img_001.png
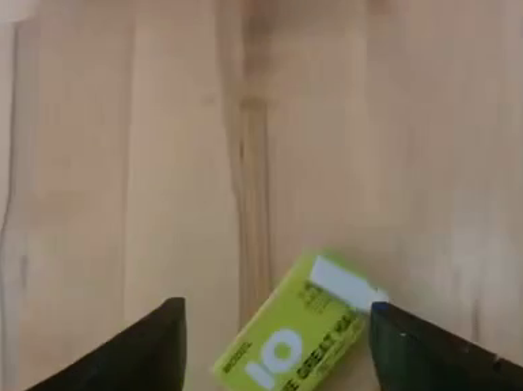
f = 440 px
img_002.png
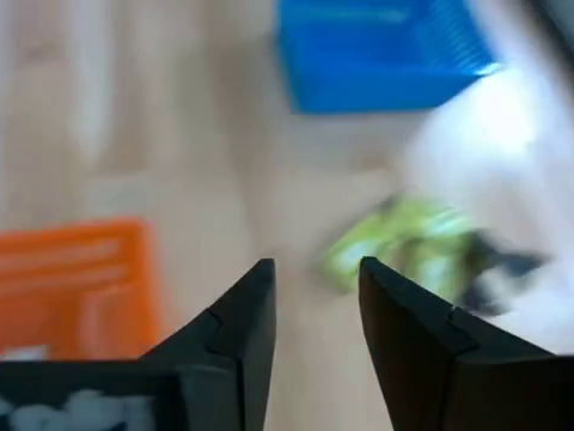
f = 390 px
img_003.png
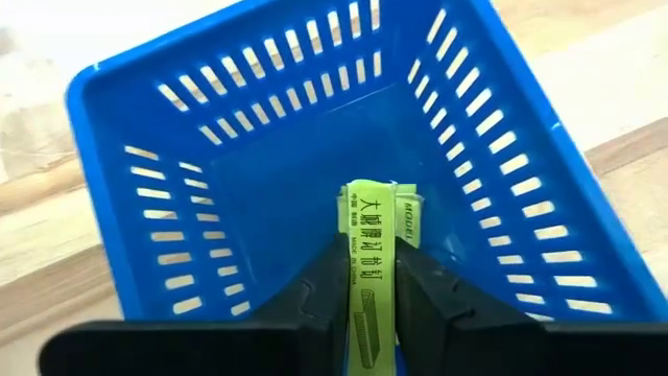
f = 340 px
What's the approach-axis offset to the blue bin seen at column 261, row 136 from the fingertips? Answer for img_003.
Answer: 0.052 m
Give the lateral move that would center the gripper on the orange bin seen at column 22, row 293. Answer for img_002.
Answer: 0.147 m to the left
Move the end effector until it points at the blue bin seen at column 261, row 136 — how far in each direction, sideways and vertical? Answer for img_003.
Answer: 0.044 m to the left, 0.027 m up
